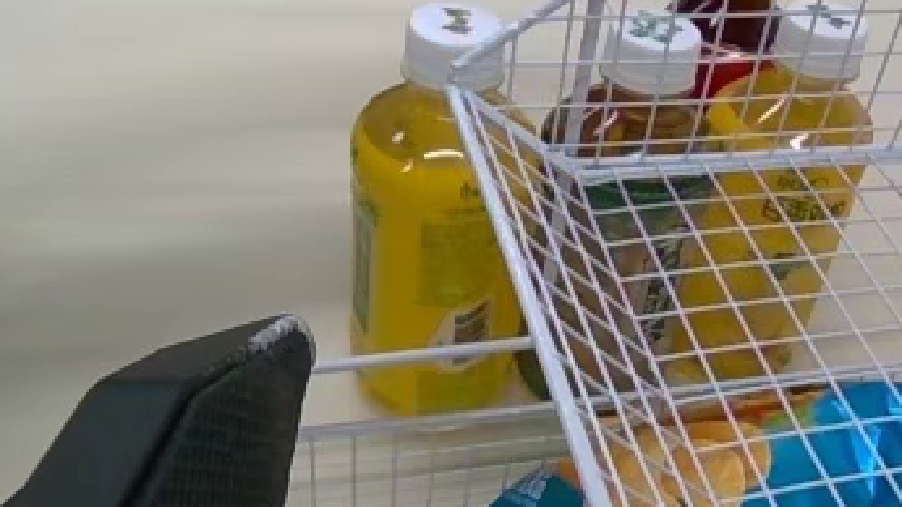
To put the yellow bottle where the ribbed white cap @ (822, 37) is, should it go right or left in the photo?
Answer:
right
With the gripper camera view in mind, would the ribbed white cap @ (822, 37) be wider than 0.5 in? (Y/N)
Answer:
Y
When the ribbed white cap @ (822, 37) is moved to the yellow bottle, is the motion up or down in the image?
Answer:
down
